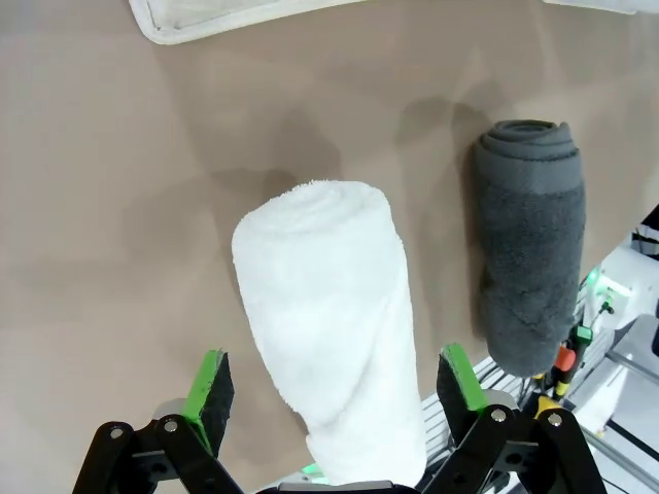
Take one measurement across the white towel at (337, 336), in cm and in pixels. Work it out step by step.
Actual size ~ 8.3 cm
Edge pixels: (257, 346), (412, 327)
Apparent size = sqrt((412 - 257)**2 + (346 - 327)**2) = 156 px
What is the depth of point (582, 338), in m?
0.612
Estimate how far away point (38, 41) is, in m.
0.131
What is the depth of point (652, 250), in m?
1.539
